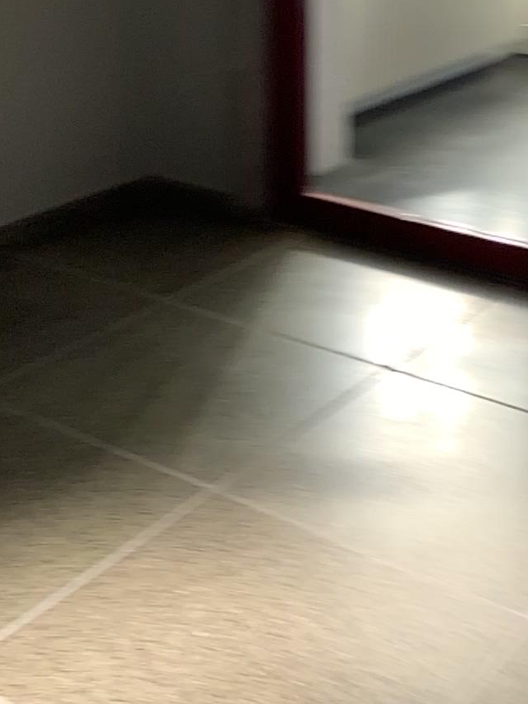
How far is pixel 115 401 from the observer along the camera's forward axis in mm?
3110

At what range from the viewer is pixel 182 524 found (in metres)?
2.64

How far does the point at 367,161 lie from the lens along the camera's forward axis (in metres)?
4.85

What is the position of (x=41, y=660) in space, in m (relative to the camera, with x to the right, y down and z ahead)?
(-0.37, 0.50, 2.29)

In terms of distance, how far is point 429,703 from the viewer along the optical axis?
2169 millimetres

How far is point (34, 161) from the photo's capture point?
4.06 m

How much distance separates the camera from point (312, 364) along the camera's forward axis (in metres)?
3.28

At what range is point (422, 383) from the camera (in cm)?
318

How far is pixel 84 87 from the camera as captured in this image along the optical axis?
4141 millimetres

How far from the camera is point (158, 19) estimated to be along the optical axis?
165 inches

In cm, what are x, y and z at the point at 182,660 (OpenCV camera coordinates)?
(-13, 50, 228)

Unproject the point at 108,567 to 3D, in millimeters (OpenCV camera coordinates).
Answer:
(-284, 392, 2515)
